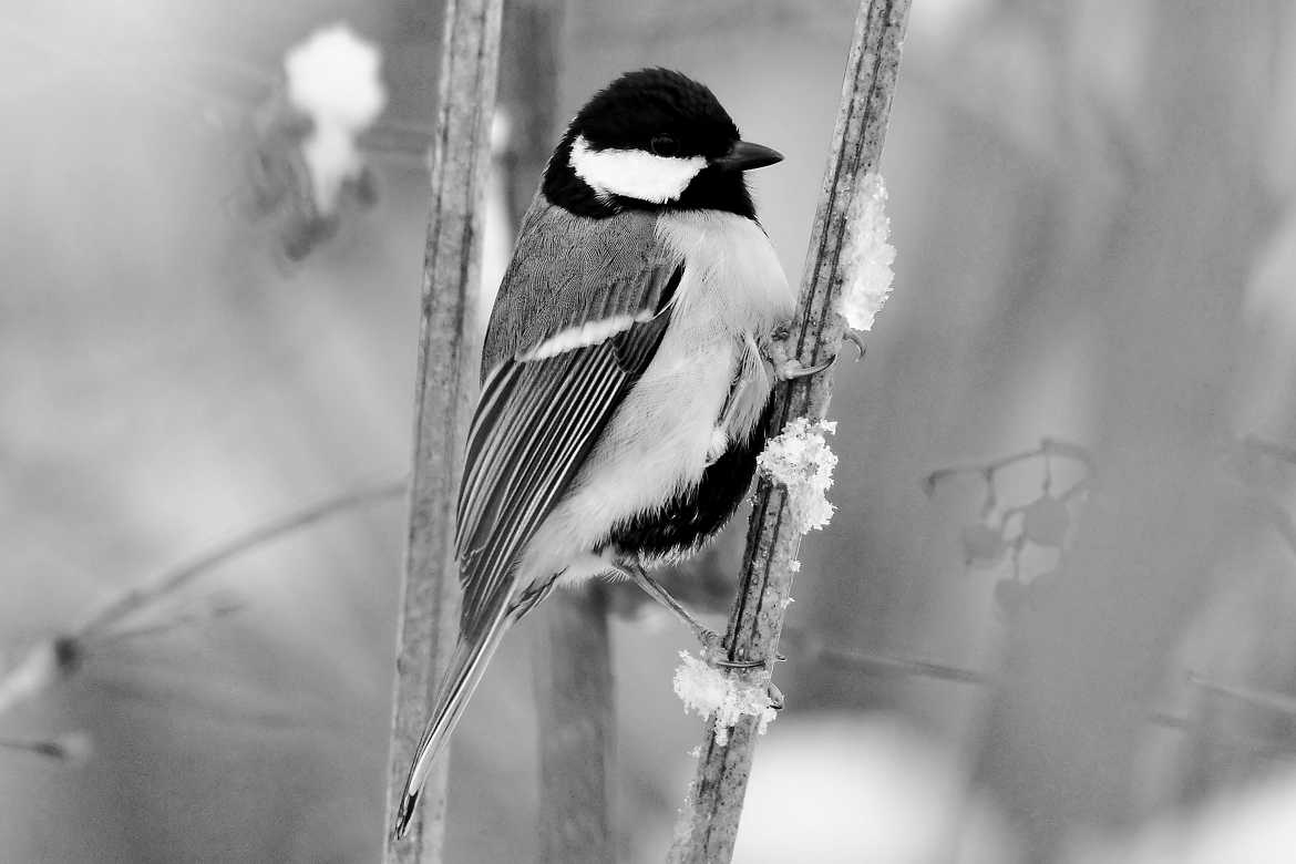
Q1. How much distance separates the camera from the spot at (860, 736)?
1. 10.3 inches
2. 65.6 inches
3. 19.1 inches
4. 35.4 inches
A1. 3.

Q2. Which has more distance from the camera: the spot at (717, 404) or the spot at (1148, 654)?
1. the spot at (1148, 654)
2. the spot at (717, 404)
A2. 2.

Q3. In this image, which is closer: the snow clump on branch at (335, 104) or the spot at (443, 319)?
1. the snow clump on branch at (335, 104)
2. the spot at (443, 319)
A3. 2.

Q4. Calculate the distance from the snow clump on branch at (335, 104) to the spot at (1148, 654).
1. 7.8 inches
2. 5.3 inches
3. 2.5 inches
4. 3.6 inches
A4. 1.

